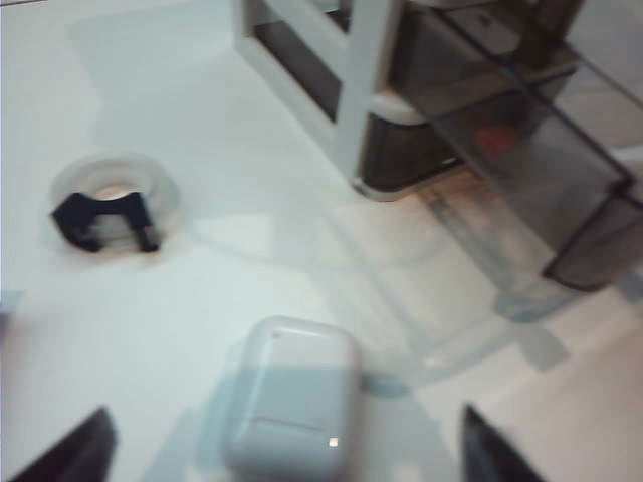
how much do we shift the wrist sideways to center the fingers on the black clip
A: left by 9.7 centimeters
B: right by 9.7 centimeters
A
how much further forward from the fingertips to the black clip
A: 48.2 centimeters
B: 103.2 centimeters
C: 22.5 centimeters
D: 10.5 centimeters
D
